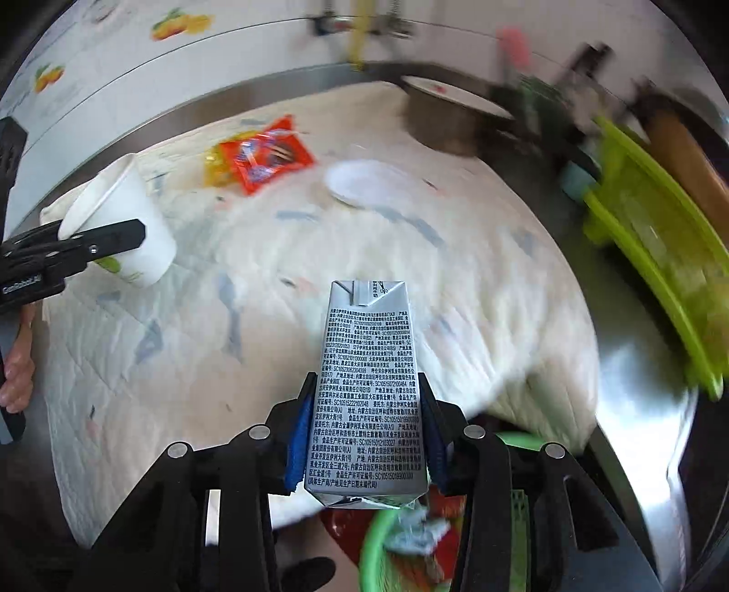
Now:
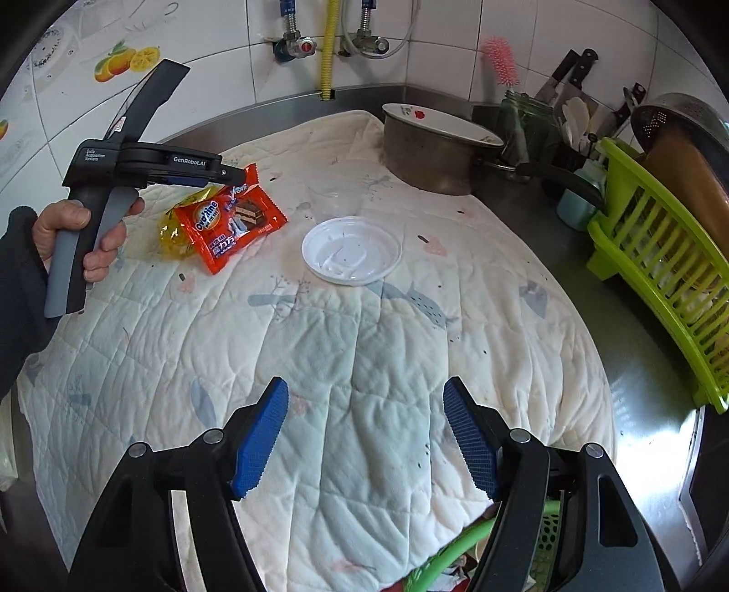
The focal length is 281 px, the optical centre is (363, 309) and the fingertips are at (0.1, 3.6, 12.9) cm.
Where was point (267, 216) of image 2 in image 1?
[299, 156]
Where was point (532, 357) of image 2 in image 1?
[515, 282]
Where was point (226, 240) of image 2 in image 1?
[262, 170]
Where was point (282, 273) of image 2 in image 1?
[307, 198]
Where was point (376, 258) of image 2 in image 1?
[387, 192]
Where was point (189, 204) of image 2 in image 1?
[233, 141]
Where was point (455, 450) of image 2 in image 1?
[440, 342]
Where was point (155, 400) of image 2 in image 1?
[181, 288]
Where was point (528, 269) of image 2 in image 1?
[522, 220]
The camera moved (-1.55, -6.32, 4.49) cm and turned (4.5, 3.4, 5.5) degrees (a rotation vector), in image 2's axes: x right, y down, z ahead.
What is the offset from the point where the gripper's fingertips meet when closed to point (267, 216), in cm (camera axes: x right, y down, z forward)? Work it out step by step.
Match in image 1: (299, 156)
Lens distortion: too large to triangulate
Estimated depth: about 29.4 cm
Right of the camera: about -11.0 cm
Down from the camera: about -10.6 cm
Offset = (right, down, depth) - fingertips = (-11.0, -10.6, 29.4) - (0.1, 3.6, 12.9) = (-11.1, -14.2, 16.5) cm
Between the fingers? no
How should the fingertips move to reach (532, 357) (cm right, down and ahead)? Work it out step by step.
Match in image 1: (515, 282)
Lens distortion: too large to triangulate
Estimated depth: about 20.8 cm
Right of the camera: about 14.6 cm
Down from the camera: about 4.1 cm
Offset = (right, down, depth) - fingertips = (14.6, 4.1, 20.8) - (0.1, 3.6, 12.9) = (14.5, 0.5, 7.9) cm
Between the fingers? no
